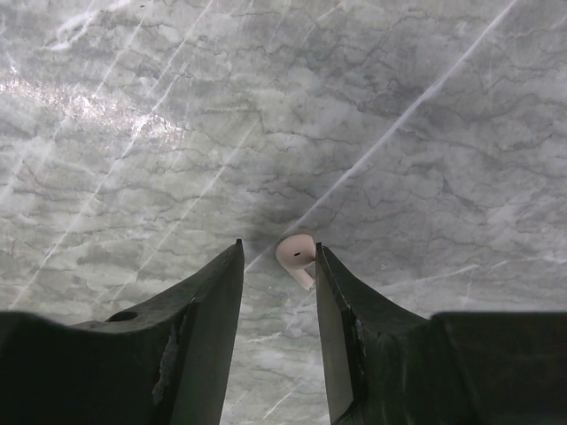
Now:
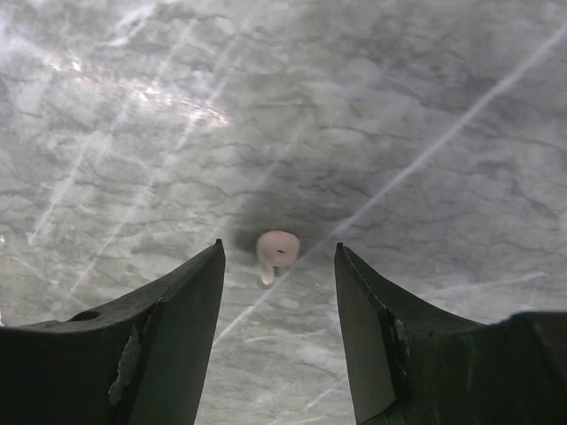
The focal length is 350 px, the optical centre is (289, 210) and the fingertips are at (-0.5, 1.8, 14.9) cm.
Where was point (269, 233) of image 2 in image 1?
[220, 237]
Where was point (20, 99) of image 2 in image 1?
out of view
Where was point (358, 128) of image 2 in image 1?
[301, 133]
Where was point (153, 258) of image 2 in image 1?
[101, 268]
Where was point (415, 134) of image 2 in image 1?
[354, 137]
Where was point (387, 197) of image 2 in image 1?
[332, 198]
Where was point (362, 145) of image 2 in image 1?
[306, 149]
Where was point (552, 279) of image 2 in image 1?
[484, 270]
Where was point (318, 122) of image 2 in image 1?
[263, 127]
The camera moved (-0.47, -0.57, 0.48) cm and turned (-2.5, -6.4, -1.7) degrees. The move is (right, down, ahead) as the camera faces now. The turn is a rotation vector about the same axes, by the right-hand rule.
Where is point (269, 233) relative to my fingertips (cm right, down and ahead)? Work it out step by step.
Same point in image 1: (220, 237)
Lens distortion: small
With the camera's turn undone = (220, 237) rotated by (2.5, 6.4, 1.7) degrees = (259, 220)
Shift in y = 220 - 233 = -13 px
Pixels from centre = 220 - 210 = 10 px
Depth = (focal length * move down - pixels from centre * move ahead) / shift = (350 * (-0.57) - 10 * 0.48) / (-13) = (-199.5 - 4.8) / (-13) = -204.3 / (-13) = 15.7 cm
Right of the camera = (x - centre x) * depth / focal length = (269 - 289) * 15.7 / 350 = -0.9 cm
Down from the camera = (y - centre y) * depth / focal length = (233 - 210) * 15.7 / 350 = 1.0 cm
Offset = (right, down, depth) - fingertips = (-0.9, 1.0, 15.7) - (-0.5, 1.8, 14.9) = (-0.4, -0.8, 0.8) cm
Would the fingertips close on that exact spot? maybe
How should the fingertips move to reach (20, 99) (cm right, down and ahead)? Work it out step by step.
Same point in image 1: out of view, so can't triangulate
Depth ≈ 13.4 cm
Right of the camera ≈ -10.5 cm
Down from the camera ≈ -4.3 cm
Offset = (right, down, depth) - fingertips = (-10.5, -4.3, 13.4) - (-0.5, 1.8, 14.9) = (-10.0, -6.1, -1.5) cm
Would the fingertips close on that exact spot? no
